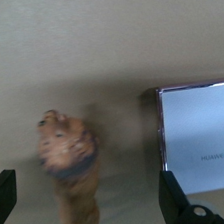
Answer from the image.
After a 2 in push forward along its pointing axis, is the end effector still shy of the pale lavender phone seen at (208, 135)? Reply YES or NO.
NO.

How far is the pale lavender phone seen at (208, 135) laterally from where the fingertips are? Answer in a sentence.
The left/right displacement of the pale lavender phone seen at (208, 135) relative to the tool tip is 9.1 cm right.

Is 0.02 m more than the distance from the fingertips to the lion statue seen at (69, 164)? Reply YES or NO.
NO.

